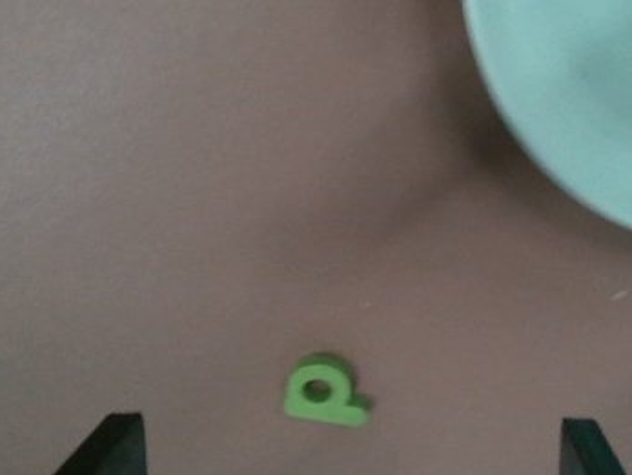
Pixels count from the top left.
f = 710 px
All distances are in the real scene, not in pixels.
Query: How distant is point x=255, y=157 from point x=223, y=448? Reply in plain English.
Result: Going straight from point x=223, y=448 to point x=255, y=157 covers 4.8 in.
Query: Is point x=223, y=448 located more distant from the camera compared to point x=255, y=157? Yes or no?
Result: Yes.
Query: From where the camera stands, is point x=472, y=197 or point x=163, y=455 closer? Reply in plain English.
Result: From the camera's viewpoint, the closer of point x=472, y=197 and point x=163, y=455 is point x=472, y=197.
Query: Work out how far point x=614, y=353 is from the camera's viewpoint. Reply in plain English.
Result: The estimated depth of point x=614, y=353 from the camera is 10.8 in.
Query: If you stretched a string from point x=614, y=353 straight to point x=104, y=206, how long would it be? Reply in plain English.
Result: A straight line from point x=614, y=353 to point x=104, y=206 would be 8.0 in long.
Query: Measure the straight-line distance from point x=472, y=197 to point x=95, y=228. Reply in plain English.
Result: Point x=95, y=228 lies at a distance from point x=472, y=197 of about 5.4 in.
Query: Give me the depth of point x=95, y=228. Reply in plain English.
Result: From the lens, point x=95, y=228 is about 10.4 in away.
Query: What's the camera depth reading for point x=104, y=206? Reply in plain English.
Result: In this image, the depth of point x=104, y=206 is roughly 10.3 in.
